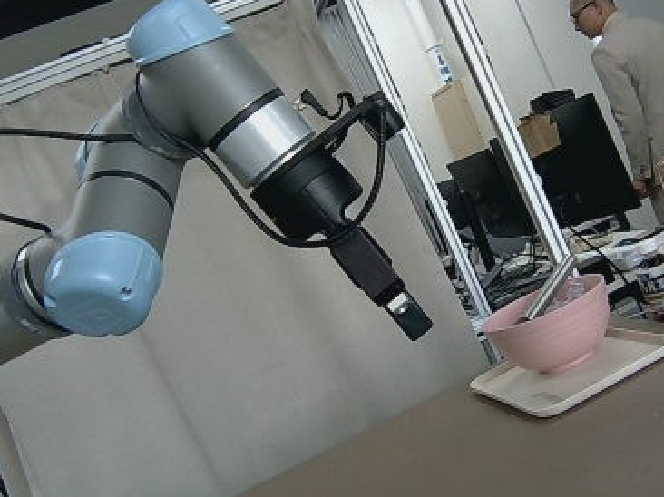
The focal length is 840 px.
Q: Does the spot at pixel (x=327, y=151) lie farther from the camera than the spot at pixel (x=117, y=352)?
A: No
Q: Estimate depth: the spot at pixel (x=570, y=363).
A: Roughly 1.17 m
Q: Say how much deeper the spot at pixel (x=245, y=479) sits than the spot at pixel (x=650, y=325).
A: Roughly 0.73 m
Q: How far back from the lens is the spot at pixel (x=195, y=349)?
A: Roughly 1.95 m
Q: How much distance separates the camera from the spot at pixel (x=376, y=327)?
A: Roughly 1.99 m
